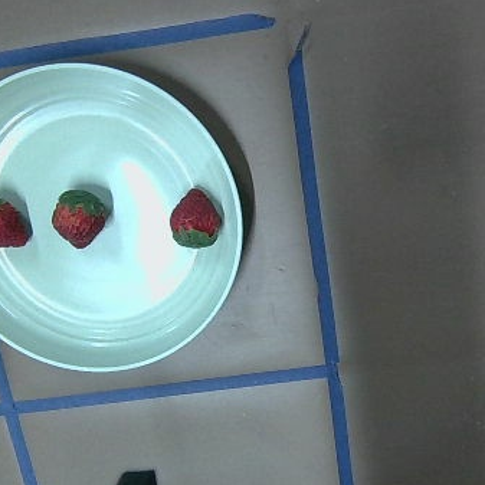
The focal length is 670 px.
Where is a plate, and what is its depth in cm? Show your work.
Location: (111, 305)
Opposite edges: (86, 64), (86, 370)
Size in the image = 370 - 64 = 306 px
Physical size ~ 19.8 cm
Distance from the camera = focal length * physical size / size in the image = 670 * 19.8 / 306 = 43.4 cm
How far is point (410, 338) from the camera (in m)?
0.46
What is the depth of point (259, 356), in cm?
46.6
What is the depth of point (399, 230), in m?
0.44
